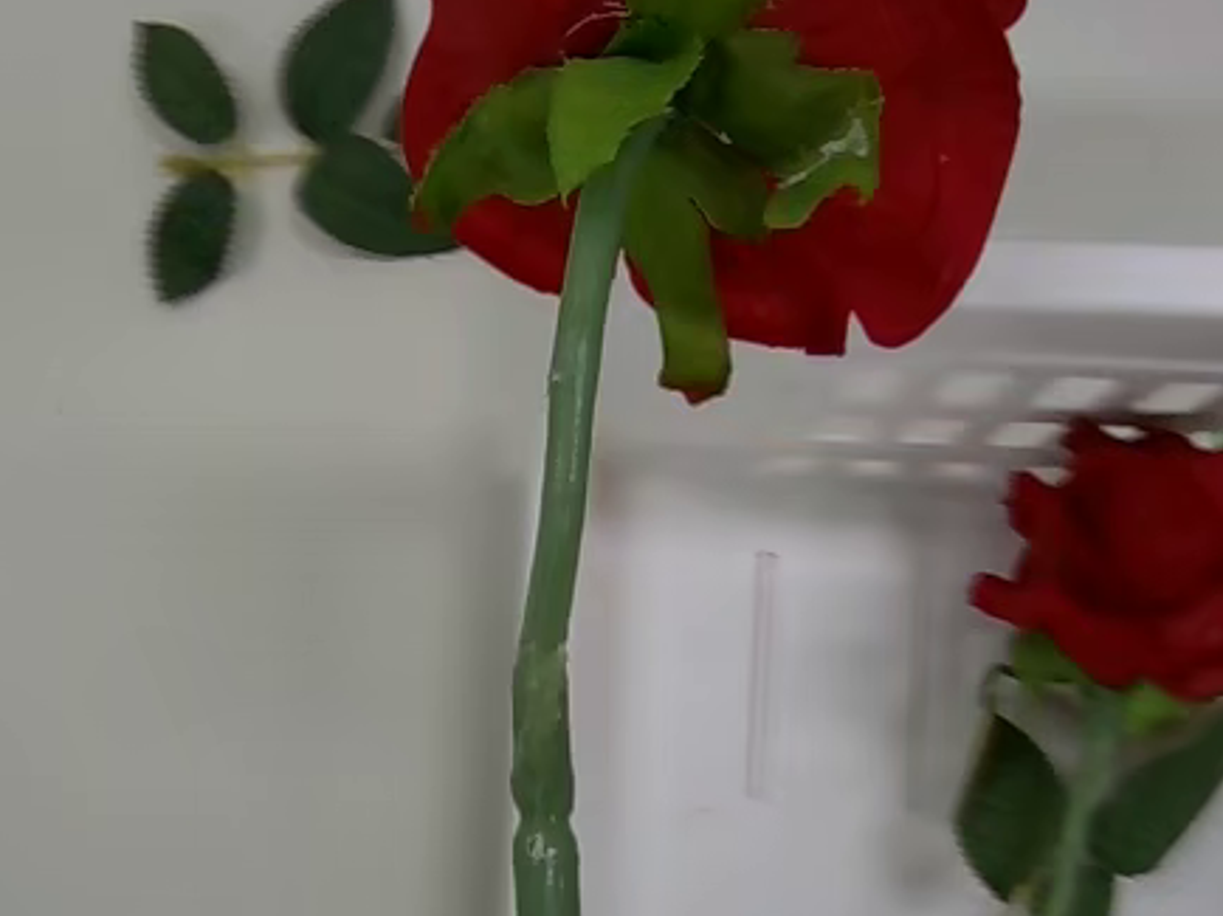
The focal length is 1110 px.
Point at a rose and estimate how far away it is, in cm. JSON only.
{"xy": [1134, 559], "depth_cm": 26.0}
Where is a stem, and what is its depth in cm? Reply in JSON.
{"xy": [1106, 717], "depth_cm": 28.3}
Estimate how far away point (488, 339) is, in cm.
35.6
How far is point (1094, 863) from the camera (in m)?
0.297
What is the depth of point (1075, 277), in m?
0.333
